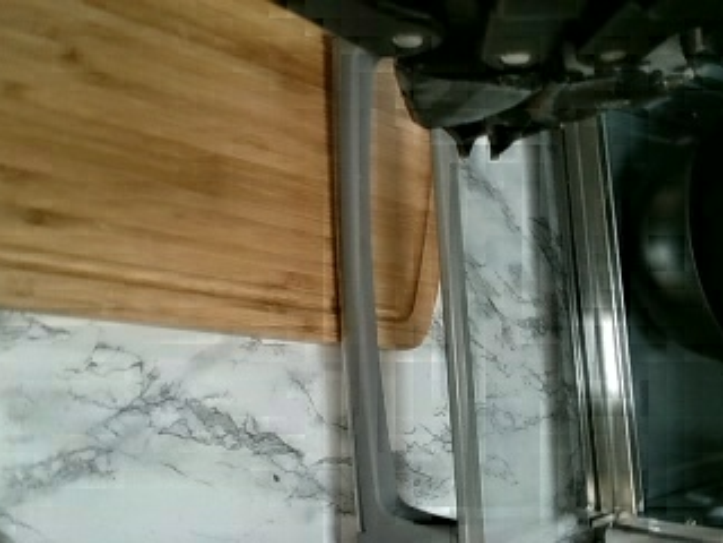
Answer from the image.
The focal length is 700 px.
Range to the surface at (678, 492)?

48 centimetres

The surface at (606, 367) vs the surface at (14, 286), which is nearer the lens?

the surface at (14, 286)

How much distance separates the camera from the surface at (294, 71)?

36 centimetres

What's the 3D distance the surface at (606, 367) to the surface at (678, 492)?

11 centimetres

